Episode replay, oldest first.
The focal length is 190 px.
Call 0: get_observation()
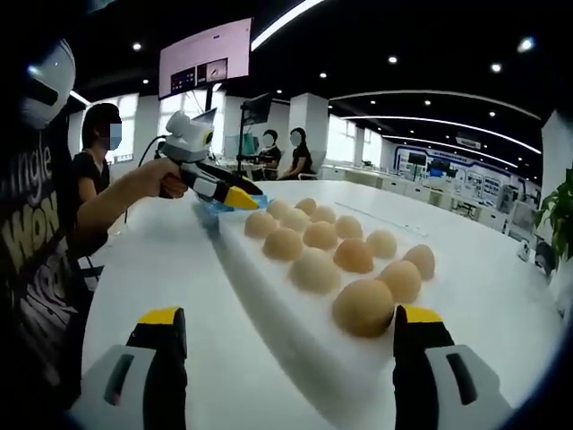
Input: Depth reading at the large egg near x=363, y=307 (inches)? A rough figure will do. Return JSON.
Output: {"value_in": 4}
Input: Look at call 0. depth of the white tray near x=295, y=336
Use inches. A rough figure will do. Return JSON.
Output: {"value_in": 4}
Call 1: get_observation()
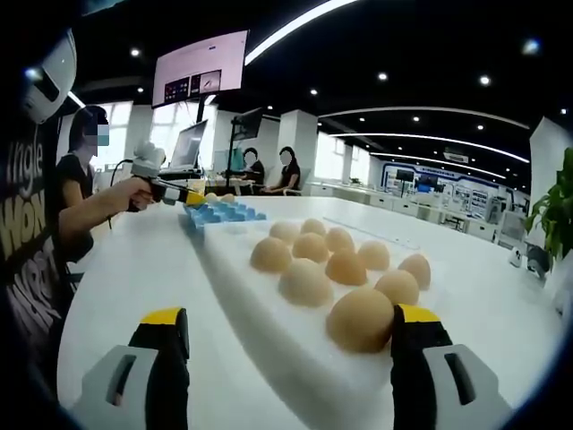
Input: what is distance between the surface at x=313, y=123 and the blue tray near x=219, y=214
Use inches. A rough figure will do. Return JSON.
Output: {"value_in": 190}
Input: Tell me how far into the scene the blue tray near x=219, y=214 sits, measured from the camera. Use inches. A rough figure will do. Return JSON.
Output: {"value_in": 13}
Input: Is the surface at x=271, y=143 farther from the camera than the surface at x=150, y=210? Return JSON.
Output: {"value": true}
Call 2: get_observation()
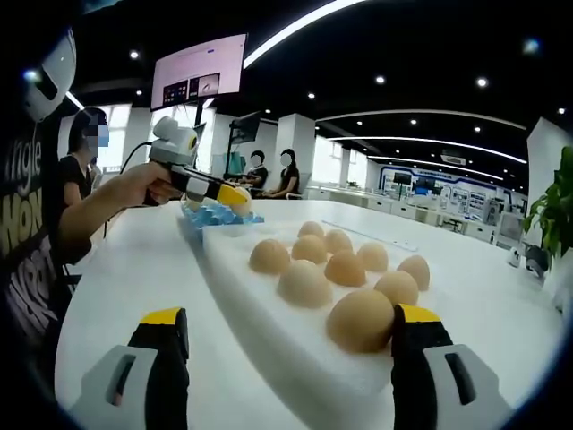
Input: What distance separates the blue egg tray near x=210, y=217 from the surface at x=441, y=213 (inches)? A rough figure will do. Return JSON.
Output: {"value_in": 113}
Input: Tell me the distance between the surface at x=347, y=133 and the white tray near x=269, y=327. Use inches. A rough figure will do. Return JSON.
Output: {"value_in": 239}
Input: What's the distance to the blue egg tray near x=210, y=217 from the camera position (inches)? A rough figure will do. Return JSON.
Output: {"value_in": 12}
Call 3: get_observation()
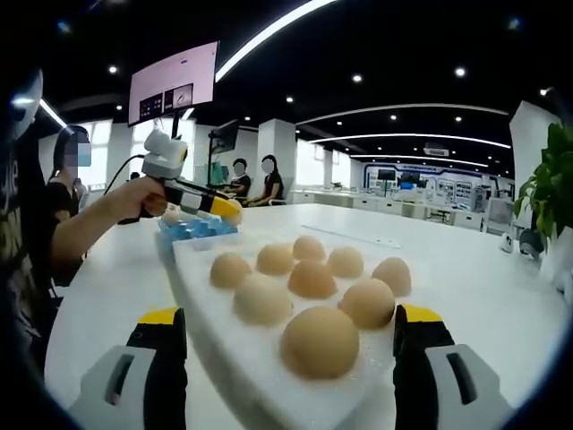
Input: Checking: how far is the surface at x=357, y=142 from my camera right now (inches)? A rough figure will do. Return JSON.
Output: {"value_in": 219}
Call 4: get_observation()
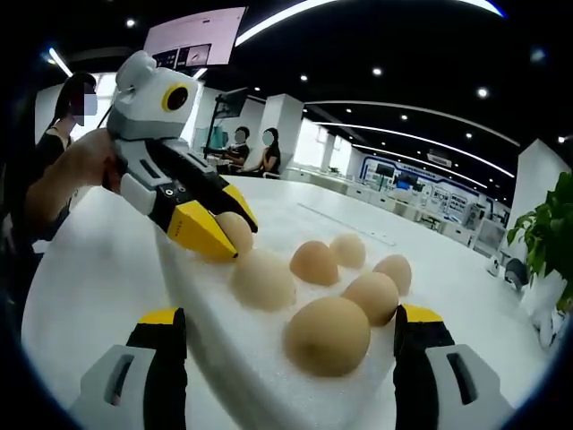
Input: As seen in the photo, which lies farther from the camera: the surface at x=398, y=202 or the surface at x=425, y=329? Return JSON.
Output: {"value": "surface at x=398, y=202"}
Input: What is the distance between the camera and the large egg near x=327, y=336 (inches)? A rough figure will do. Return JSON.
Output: {"value_in": 3}
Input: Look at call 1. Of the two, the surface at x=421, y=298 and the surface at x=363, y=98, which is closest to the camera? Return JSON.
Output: {"value": "surface at x=421, y=298"}
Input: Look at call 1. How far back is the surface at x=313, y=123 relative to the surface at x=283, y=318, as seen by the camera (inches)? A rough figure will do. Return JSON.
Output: {"value_in": 167}
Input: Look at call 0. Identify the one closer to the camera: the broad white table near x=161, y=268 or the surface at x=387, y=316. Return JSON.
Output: {"value": "surface at x=387, y=316"}
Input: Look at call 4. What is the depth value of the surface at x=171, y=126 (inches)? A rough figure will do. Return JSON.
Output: {"value_in": 5}
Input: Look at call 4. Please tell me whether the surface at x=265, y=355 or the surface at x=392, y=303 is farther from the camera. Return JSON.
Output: {"value": "surface at x=392, y=303"}
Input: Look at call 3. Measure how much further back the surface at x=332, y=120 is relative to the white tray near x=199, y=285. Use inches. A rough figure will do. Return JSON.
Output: {"value_in": 167}
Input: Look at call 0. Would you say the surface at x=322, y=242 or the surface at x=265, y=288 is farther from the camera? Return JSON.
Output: {"value": "surface at x=322, y=242"}
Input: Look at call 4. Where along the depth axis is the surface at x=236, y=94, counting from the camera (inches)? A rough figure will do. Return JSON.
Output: {"value_in": 60}
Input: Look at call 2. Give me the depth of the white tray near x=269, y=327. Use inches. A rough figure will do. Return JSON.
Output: {"value_in": 4}
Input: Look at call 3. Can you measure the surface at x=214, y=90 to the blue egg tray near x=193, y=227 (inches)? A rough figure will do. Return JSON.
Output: {"value_in": 28}
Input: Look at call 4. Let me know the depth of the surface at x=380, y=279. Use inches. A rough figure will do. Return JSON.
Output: {"value_in": 4}
